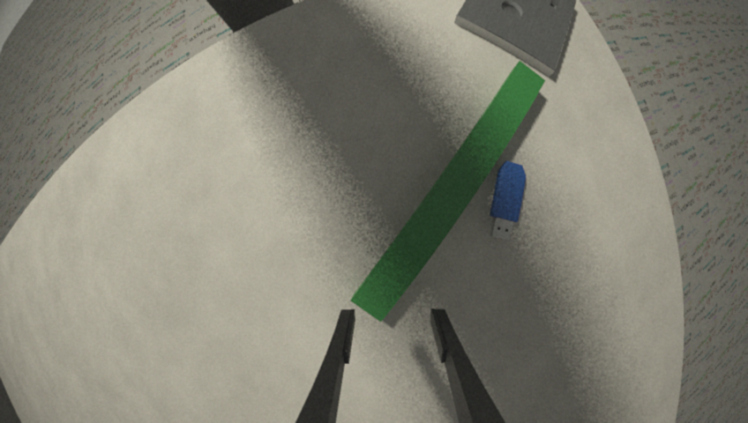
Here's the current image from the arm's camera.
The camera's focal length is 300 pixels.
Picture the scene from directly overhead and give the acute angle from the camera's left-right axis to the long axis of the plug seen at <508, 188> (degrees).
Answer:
about 77°
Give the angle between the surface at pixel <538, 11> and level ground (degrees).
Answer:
about 0°
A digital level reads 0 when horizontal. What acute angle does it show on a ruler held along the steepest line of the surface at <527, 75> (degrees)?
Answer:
about 0°
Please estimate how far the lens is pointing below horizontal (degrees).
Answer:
about 87°
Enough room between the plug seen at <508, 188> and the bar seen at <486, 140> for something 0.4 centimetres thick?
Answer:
yes
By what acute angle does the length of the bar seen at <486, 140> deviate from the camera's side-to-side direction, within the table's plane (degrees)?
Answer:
about 54°
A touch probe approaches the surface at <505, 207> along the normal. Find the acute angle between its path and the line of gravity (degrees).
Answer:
about 0°
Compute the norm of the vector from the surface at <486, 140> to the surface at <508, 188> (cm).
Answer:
about 3.2 centimetres
